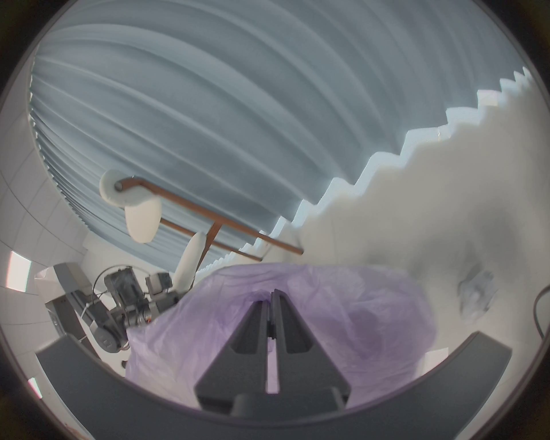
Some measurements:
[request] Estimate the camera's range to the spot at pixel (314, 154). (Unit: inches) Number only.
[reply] 20.7
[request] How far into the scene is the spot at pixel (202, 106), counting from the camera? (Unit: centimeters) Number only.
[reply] 36.5
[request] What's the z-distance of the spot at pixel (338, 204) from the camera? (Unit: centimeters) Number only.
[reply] 63.3
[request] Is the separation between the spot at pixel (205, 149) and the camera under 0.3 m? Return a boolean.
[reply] false
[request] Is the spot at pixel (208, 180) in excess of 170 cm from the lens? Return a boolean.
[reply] false
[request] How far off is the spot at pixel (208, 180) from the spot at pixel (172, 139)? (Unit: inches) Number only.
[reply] 9.9
